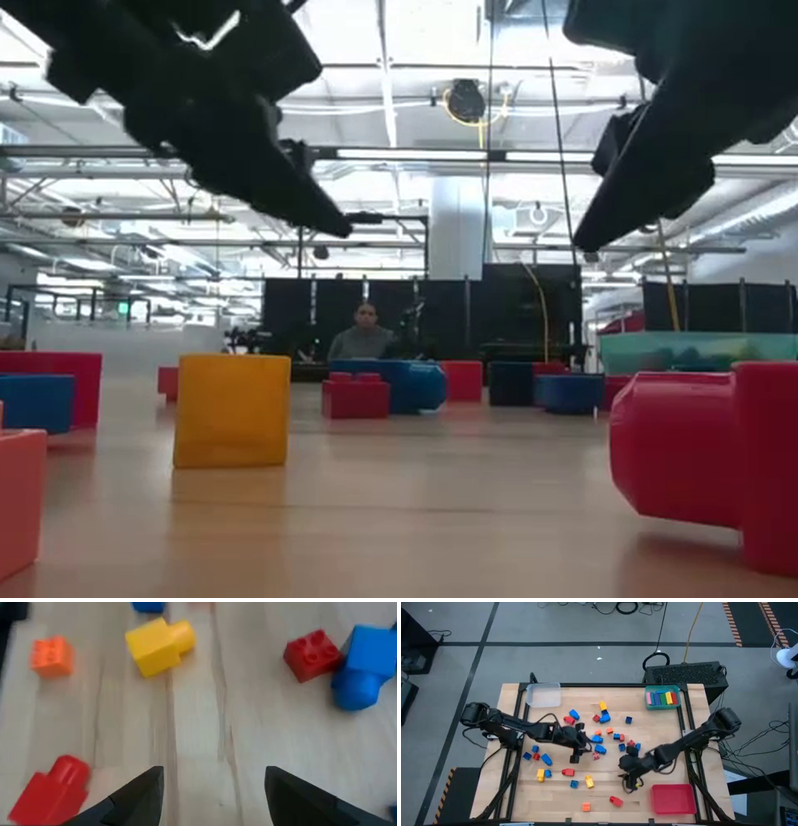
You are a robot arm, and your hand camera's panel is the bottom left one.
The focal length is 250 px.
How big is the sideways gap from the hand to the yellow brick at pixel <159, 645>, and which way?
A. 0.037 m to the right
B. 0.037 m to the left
B
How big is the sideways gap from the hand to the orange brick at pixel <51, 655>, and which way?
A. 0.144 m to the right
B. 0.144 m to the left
B
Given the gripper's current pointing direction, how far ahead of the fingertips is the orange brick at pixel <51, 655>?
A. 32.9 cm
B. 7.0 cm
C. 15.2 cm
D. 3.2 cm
C
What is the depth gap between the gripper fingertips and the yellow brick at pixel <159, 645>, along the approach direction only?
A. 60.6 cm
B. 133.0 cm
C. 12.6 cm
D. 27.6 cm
C
